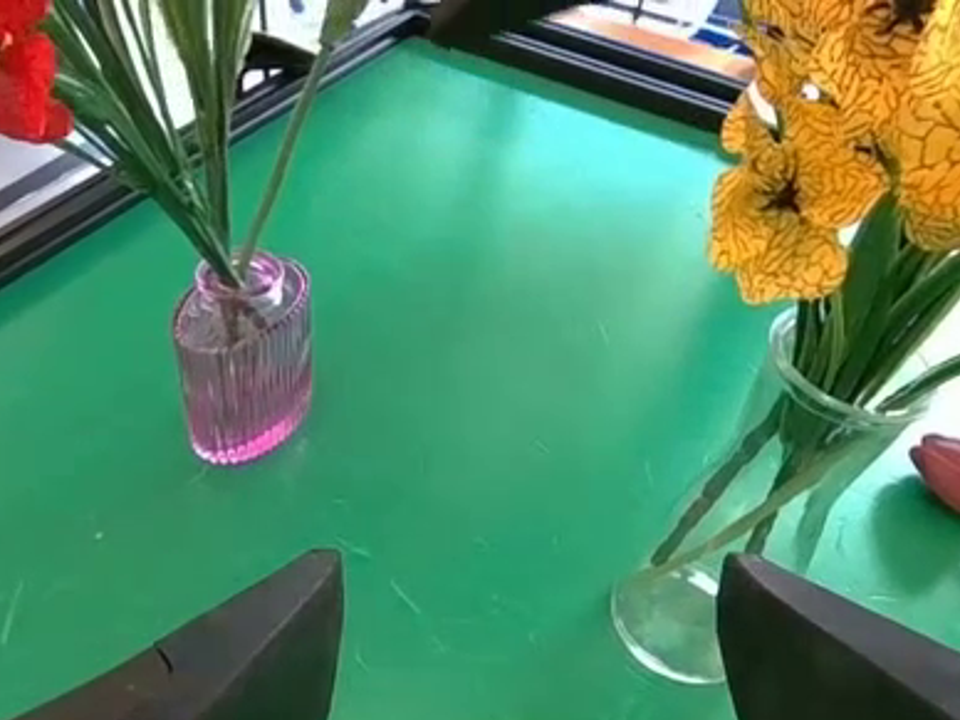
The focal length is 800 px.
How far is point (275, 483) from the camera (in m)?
0.349
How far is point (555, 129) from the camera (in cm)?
60.9
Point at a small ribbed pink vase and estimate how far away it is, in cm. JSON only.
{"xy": [241, 330], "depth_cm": 31.5}
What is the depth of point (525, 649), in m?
0.308
